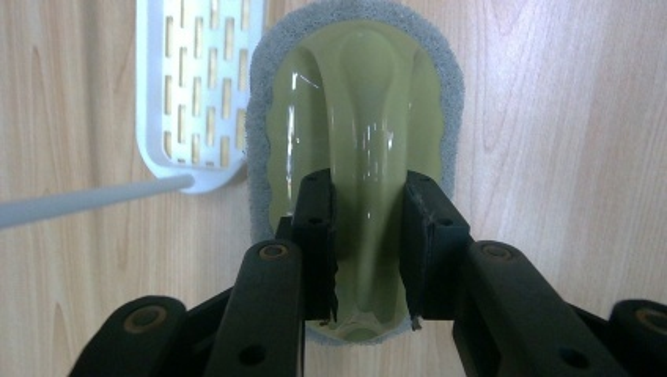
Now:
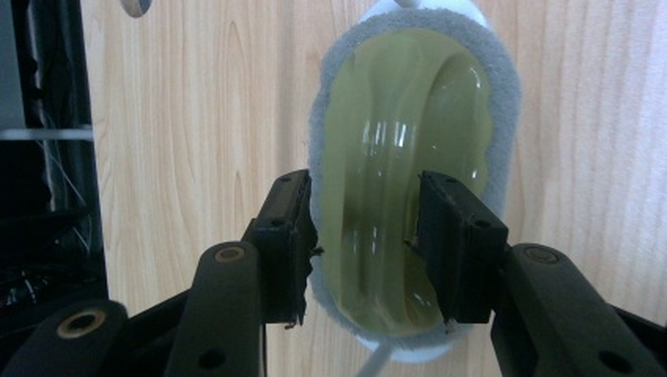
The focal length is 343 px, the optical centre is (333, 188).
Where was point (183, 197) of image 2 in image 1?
out of view
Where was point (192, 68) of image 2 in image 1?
out of view
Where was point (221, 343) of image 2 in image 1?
on the gripper
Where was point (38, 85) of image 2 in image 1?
out of view
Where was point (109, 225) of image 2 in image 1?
out of view
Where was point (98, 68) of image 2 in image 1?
out of view
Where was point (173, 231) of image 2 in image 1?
out of view
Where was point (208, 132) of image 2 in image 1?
out of view
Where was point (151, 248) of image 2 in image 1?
out of view
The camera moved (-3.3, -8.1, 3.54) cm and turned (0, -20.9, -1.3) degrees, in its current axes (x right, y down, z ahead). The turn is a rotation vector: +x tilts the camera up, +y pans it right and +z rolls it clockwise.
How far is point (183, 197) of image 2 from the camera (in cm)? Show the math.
Same point in image 1: out of view, so can't triangulate
Depth by eye ≈ 26.9 cm
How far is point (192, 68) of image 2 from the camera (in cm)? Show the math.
Same point in image 1: out of view, so can't triangulate
Depth by eye ≈ 24.3 cm
